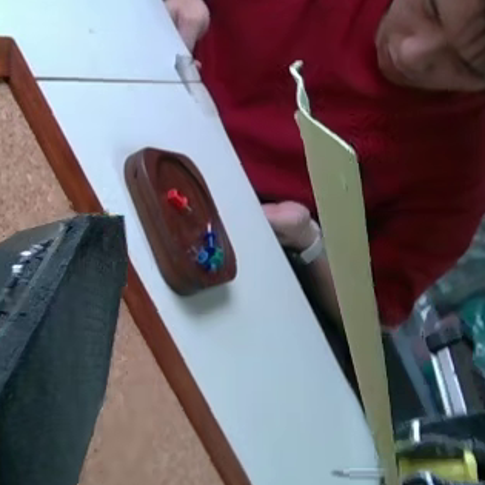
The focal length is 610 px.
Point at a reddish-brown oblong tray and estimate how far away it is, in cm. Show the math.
Location: (177, 217)
Endpoints: (151, 148), (207, 288)
Size in the image = sqrt((207 - 151)**2 + (288 - 148)**2) = 151 px
Real size ~ 9.4 cm
Distance from the camera = focal length * real size / size in the image = 610 * 9.4 / 151 = 38.0 cm
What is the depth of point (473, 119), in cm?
78.3
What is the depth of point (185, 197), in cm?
39.5
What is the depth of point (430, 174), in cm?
80.1
